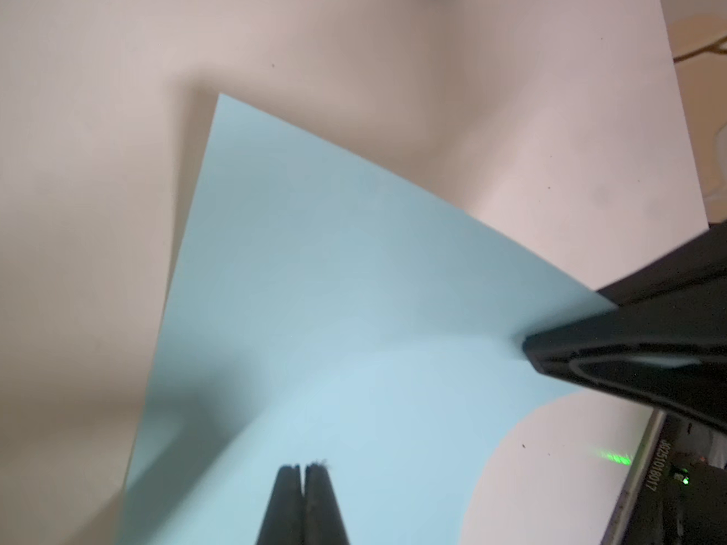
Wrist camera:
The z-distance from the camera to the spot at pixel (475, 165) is 188 mm.
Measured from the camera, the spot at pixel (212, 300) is 102 mm away.
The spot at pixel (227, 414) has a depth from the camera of 106 mm.
